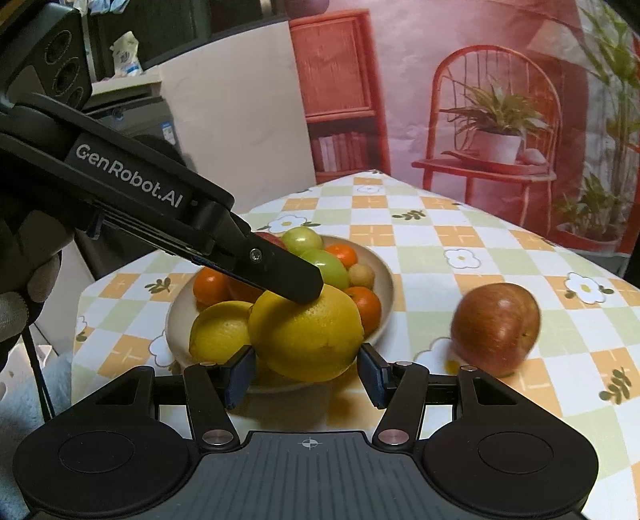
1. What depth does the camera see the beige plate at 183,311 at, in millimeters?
In this image, the depth of the beige plate at 183,311 is roughly 261 mm.
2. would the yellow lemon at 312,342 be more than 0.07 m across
no
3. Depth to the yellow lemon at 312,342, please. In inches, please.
Seen from the camera, the yellow lemon at 312,342 lies at a depth of 4.8 in.
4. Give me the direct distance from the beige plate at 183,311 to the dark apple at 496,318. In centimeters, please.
The beige plate at 183,311 and the dark apple at 496,318 sit about 25.4 cm from each other.
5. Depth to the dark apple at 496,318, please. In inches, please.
From where the picture was taken, the dark apple at 496,318 is about 6.0 in away.
